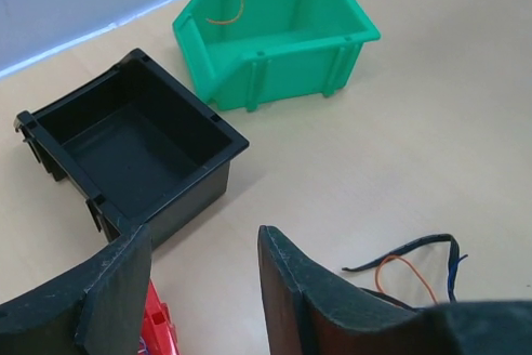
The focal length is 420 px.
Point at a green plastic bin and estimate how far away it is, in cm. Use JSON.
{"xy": [302, 29], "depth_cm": 50.2}
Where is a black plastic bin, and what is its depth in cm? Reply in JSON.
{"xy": [144, 148], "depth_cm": 41.0}
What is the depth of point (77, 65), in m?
0.47
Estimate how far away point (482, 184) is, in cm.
41.4
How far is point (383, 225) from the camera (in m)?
0.38
